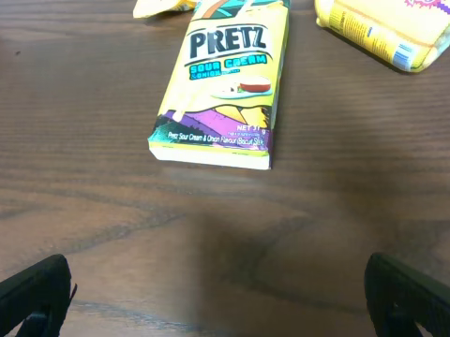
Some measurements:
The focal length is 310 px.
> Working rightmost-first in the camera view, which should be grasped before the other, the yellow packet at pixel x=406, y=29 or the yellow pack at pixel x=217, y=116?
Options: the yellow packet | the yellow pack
the yellow packet
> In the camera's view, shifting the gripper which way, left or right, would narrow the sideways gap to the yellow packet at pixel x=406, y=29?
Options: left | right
right
